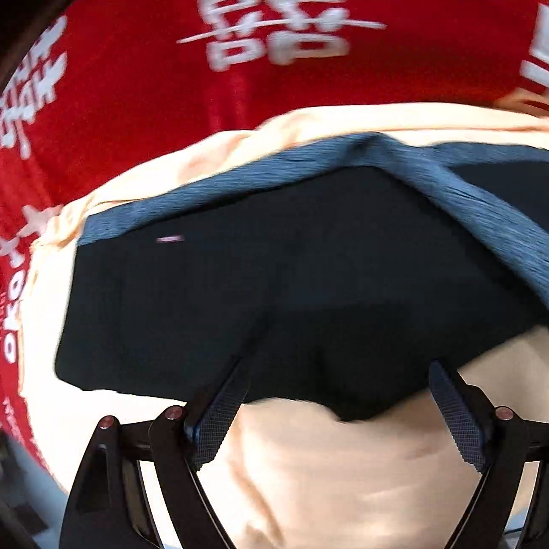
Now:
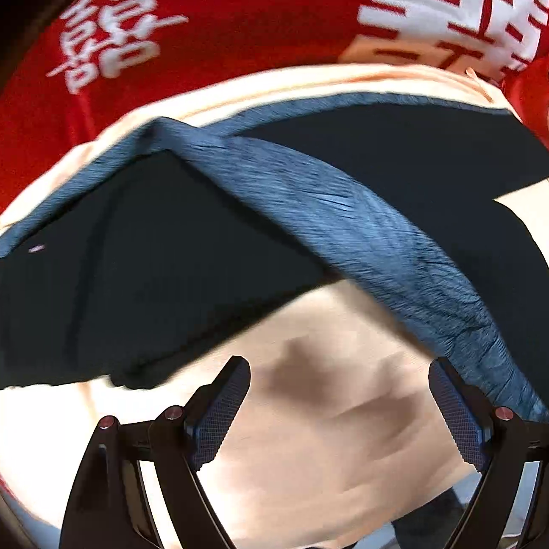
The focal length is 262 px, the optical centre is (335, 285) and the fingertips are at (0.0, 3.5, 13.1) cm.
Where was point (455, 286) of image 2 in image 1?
out of view
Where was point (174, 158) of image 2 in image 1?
[386, 177]
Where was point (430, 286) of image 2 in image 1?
out of view
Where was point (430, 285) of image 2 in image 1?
out of view
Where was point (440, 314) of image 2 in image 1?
out of view
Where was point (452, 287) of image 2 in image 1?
out of view
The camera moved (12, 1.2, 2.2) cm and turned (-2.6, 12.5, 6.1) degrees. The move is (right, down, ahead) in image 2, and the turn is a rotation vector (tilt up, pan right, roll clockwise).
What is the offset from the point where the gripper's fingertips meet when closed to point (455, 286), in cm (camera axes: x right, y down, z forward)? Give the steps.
In image 1: out of view, so can't triangulate
Depth by eye: about 16.8 cm
Right of the camera: about 8.3 cm
Down from the camera: about 0.0 cm
Offset = (right, down, depth) - fingertips = (8.3, 0.0, 16.8) - (0.0, 3.5, 13.1) = (8.3, -3.5, 3.7) cm
Between the fingers? no
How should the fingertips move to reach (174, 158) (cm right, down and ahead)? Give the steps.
In image 1: (386, 177)
Lens distortion: too large to triangulate
Depth by eye: about 15.6 cm
Right of the camera: about -12.4 cm
Down from the camera: about -9.8 cm
Offset = (right, down, depth) - fingertips = (-12.4, -9.8, 15.6) - (0.0, 3.5, 13.1) = (-12.4, -13.3, 2.5) cm
Between the fingers? no
